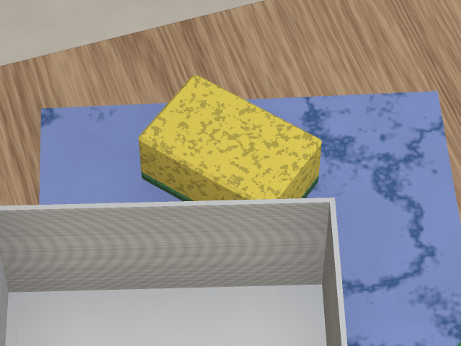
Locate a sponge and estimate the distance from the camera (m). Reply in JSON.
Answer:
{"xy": [226, 148], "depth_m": 0.871}

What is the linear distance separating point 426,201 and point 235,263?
13.1cm

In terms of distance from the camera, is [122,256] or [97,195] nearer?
[122,256]

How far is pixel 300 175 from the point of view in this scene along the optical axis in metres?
0.871

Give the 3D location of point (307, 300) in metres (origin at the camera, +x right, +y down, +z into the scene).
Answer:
(0.043, 0.071, 0.857)

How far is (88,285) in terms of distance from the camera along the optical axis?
85.6cm

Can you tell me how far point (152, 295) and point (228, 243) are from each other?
0.204 feet

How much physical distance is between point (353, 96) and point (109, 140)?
0.502ft

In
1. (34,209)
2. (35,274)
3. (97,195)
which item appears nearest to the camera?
(34,209)

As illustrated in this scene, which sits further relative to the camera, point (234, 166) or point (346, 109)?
point (346, 109)

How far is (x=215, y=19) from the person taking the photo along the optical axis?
98.5 cm

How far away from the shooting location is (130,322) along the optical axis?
0.849 meters

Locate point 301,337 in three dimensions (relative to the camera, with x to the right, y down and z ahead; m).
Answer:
(0.039, 0.091, 0.843)

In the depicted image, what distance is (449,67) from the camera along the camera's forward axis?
96.2 cm

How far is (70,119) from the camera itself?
93.5 centimetres

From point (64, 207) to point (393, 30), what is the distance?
0.287 m

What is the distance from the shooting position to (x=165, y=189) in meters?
0.901

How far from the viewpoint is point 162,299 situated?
85.7 cm
